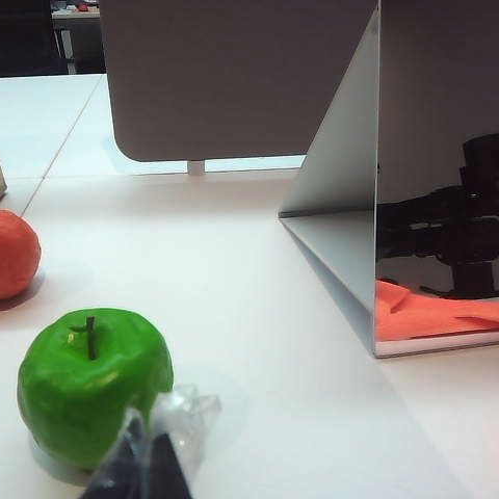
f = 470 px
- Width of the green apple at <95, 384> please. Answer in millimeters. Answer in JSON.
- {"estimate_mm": 77}
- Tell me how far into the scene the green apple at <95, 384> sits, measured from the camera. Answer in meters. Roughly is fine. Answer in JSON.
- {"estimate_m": 0.22}
